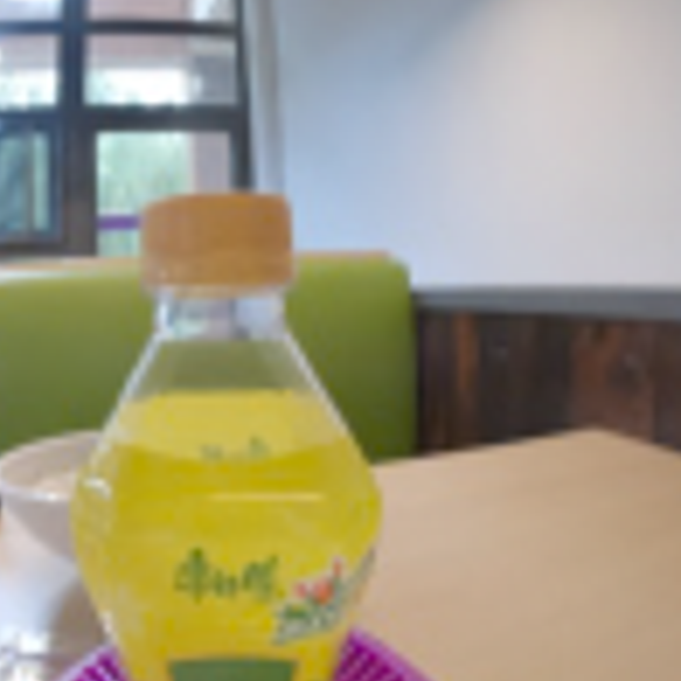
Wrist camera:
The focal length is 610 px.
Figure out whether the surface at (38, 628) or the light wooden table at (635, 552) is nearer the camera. The surface at (38, 628)
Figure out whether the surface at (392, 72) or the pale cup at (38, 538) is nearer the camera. The pale cup at (38, 538)
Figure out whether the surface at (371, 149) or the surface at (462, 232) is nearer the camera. The surface at (462, 232)
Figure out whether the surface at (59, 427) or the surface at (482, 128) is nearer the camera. The surface at (59, 427)
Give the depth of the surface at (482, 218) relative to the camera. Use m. About 1.58 m
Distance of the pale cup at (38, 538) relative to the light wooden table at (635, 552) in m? About 0.50 m
